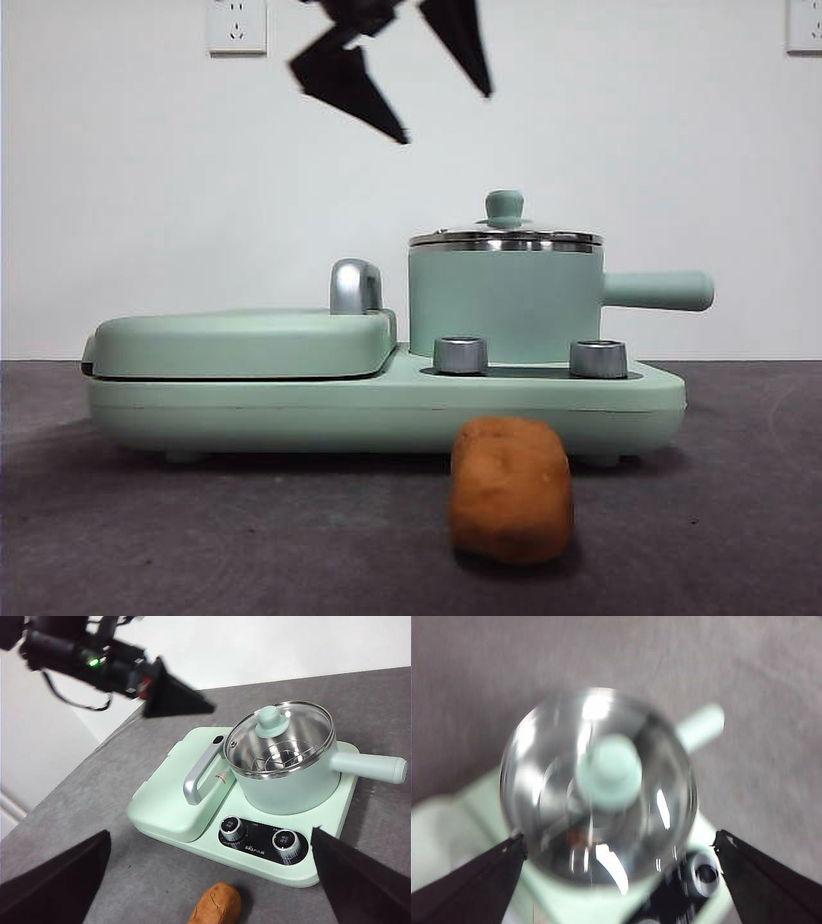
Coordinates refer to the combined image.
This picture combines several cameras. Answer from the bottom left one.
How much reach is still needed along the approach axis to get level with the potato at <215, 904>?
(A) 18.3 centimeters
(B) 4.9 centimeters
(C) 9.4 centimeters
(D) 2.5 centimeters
A
